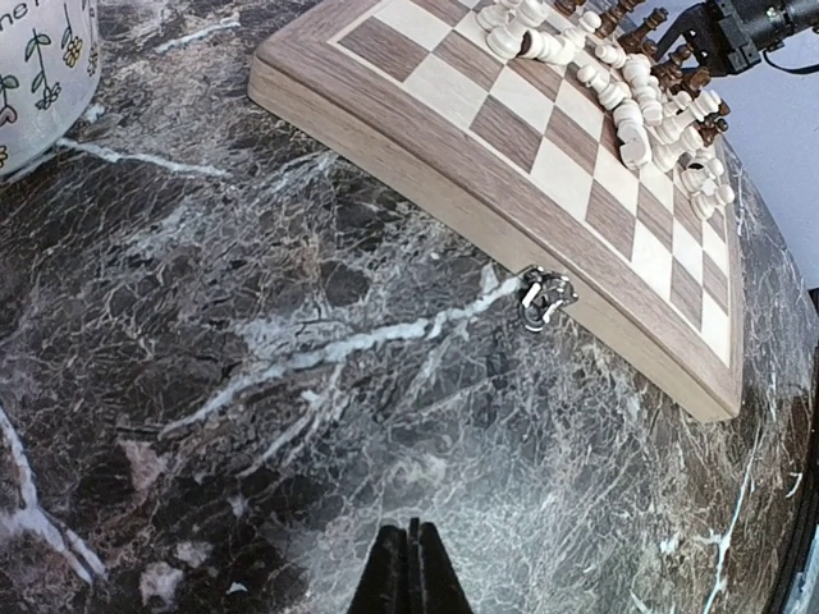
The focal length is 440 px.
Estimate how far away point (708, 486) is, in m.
0.20
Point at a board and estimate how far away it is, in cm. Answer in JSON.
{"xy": [442, 90], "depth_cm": 16.0}
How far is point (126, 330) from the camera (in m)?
0.11
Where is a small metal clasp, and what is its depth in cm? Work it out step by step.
Position in the image: (544, 297)
Edges: (518, 313), (562, 275)
Span in pixels = sqrt((562 - 518)^2 + (313 - 275)^2) = 58 px
True span ≈ 2.3 cm
Depth = focal length * true span / span in pixels = 440 * 2.3 / 58 = 17.4 cm
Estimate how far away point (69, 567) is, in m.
0.08
